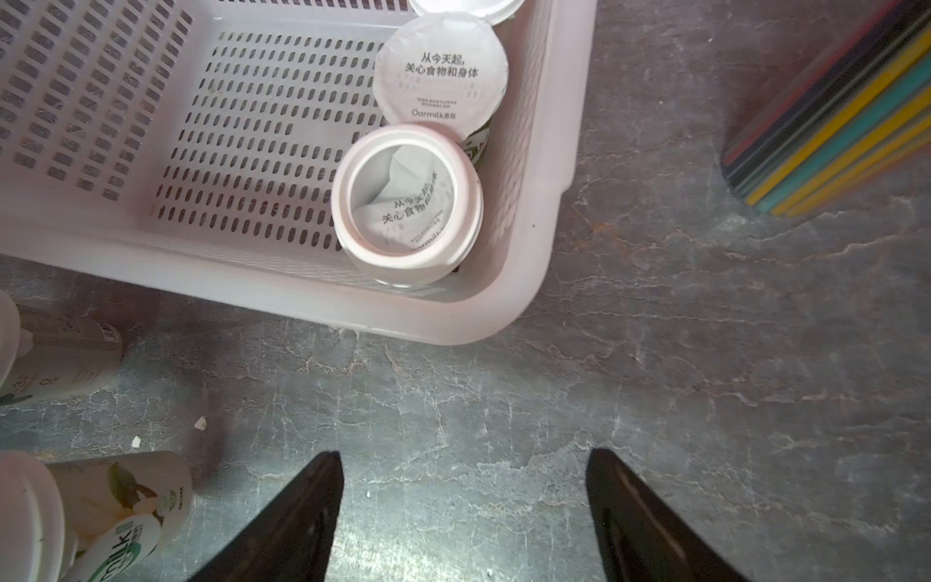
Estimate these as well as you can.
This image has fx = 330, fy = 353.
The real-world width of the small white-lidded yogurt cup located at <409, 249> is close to 6.8 cm.
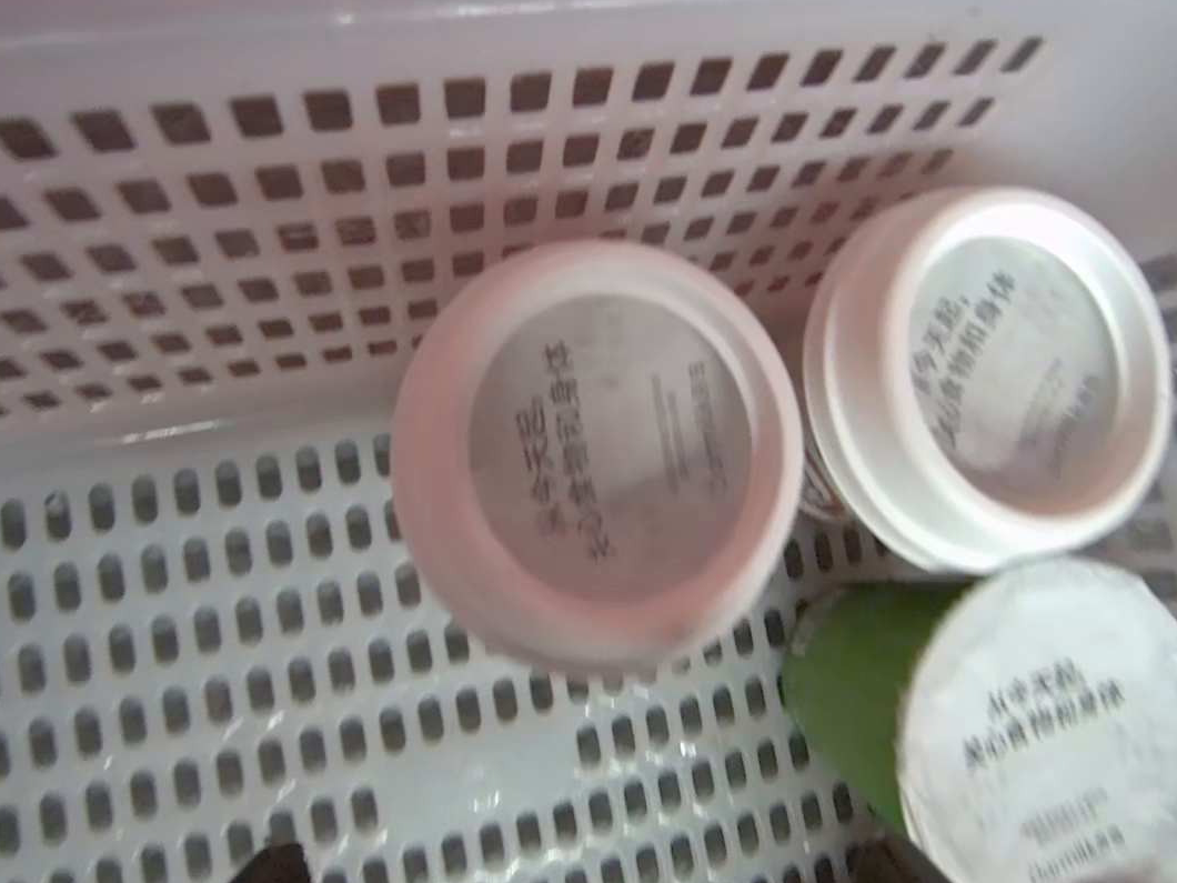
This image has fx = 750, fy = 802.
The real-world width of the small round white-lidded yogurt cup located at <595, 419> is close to 6.8 cm.
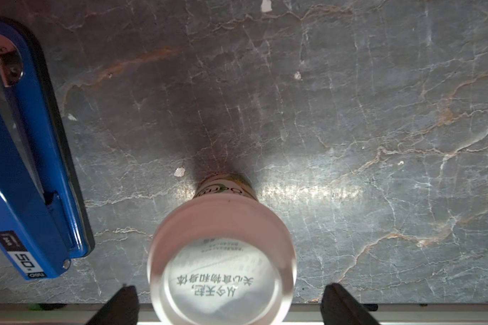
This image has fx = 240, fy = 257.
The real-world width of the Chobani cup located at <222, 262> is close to 6.8 cm.
